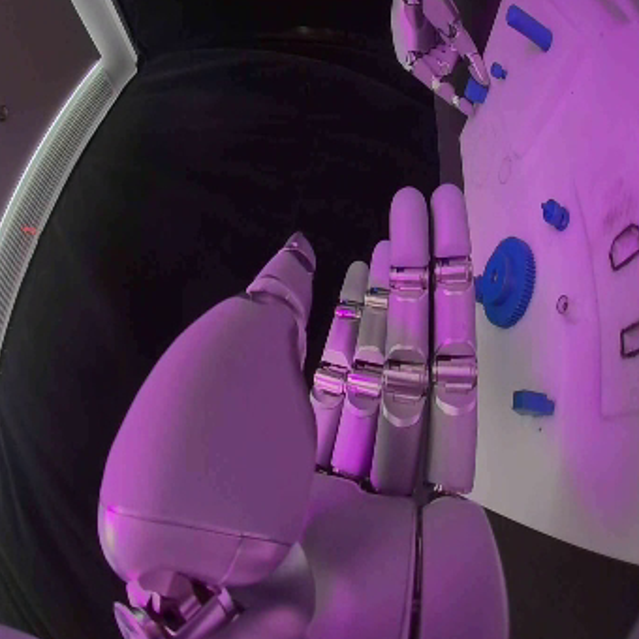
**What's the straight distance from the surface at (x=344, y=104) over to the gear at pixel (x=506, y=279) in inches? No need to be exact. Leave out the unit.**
32

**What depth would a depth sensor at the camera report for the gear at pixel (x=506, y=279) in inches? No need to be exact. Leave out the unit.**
7

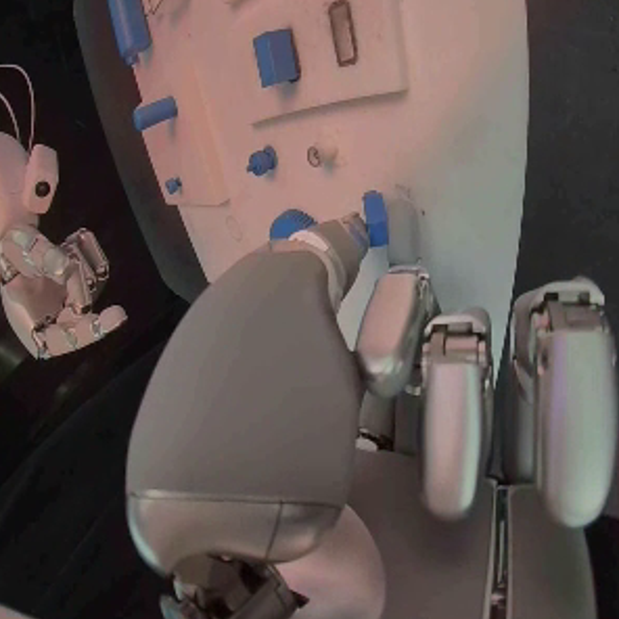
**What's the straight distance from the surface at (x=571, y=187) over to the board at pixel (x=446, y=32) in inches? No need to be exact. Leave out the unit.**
3

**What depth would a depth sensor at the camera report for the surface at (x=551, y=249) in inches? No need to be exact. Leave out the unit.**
4

